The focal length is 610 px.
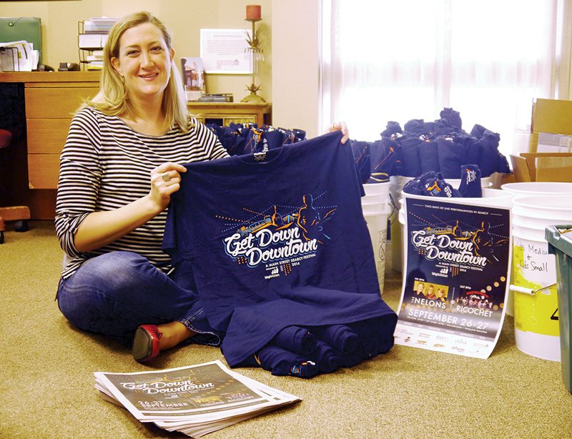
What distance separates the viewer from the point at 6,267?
9.00ft

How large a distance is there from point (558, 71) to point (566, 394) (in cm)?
302

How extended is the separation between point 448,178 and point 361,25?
1917 millimetres

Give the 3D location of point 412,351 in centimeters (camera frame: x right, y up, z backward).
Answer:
(35, -37, -171)

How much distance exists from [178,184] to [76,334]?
648mm

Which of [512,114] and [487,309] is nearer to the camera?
[487,309]

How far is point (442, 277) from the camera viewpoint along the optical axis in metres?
1.83

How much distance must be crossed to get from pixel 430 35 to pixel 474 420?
309 cm

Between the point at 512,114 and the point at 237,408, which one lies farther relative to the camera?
the point at 512,114

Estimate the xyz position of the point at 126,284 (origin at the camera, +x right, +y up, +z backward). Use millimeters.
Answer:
(-411, -167, -1584)

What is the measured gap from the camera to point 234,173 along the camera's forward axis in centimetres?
169

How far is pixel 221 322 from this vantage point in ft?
5.45

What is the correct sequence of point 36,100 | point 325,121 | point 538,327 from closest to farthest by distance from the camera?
point 538,327
point 36,100
point 325,121

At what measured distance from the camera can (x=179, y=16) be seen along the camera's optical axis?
3920mm

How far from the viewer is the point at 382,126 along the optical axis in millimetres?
4055

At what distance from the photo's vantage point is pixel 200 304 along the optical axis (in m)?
1.75

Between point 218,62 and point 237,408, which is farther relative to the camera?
point 218,62

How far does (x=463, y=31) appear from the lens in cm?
389

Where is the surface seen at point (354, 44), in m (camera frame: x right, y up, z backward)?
(0.44, 1.13, -3.95)

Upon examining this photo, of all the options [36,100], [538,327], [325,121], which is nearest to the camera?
[538,327]

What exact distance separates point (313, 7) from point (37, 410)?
111 inches

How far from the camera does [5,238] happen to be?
3387 mm

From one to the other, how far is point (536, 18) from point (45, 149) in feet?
10.1
